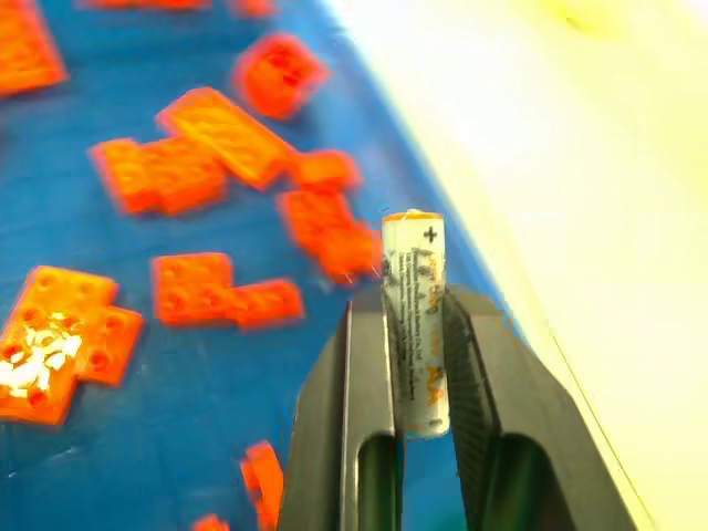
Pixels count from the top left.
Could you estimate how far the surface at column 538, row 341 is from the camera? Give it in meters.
0.233 meters.
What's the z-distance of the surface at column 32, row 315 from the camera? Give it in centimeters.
Around 16.3 centimeters.
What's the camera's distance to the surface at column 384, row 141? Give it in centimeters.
Estimated at 25.2 centimeters.
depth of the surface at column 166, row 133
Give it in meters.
The depth is 0.221 meters.
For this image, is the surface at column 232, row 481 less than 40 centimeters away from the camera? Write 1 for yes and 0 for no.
1
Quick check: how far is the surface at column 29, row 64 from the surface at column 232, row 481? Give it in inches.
The distance is about 9.0 inches.
